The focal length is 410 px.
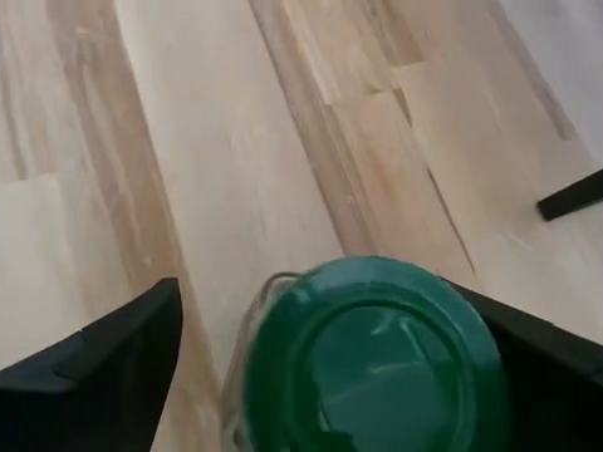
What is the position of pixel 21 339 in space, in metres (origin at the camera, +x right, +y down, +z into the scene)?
(-0.109, 0.044, 0.150)

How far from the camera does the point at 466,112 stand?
0.23 m

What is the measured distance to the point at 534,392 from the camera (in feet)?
0.23

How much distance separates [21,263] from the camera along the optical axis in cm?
15.9

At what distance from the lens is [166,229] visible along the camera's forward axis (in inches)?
6.89

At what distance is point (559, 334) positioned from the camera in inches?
3.04

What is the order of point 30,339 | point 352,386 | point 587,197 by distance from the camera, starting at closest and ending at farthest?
point 352,386, point 30,339, point 587,197

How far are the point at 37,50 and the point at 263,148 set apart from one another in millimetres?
122

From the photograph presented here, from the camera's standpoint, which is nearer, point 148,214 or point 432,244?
point 148,214

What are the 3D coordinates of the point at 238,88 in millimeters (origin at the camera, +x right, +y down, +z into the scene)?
(-32, -69, 204)

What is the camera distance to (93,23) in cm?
20.1

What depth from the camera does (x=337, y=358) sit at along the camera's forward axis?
0.07m

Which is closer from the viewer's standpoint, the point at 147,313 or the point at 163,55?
the point at 147,313

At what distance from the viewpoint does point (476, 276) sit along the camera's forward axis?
0.643 feet

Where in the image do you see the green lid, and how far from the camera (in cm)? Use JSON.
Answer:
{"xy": [373, 352], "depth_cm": 6.7}

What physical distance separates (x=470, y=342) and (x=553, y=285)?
0.16 metres

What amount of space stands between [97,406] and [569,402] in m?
0.07

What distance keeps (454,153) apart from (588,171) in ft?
0.25
